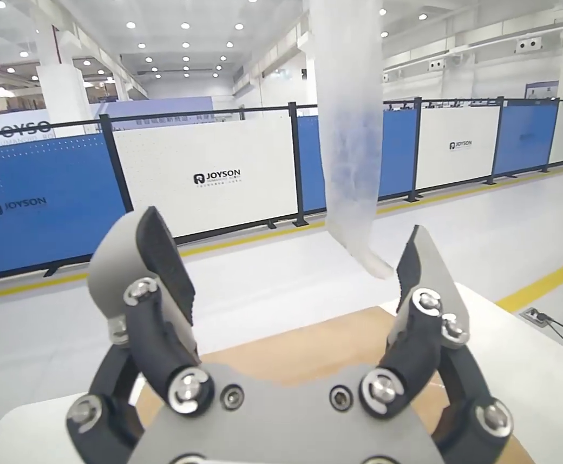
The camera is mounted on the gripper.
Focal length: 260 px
<question>distance from camera to pixel <410, 224>?</question>
<answer>2.41 meters</answer>
<question>What depth would a depth sensor at the camera report for pixel <2, 194>?</question>
<answer>1.79 meters</answer>
<question>pixel <72, 194> further from lens than pixel <270, 293></question>
<answer>Yes</answer>
<question>How far off is pixel <2, 194> from pixel <410, 224>?</question>
<answer>3.31 meters</answer>
<question>From the camera, how far is pixel <493, 114>?</question>
<answer>2.91 meters</answer>
<question>the depth at pixel <302, 134>?</question>
<answer>2.31 meters</answer>
<question>How far off is pixel <246, 123> from whoever took this picture?</question>
<answer>2.14 meters</answer>
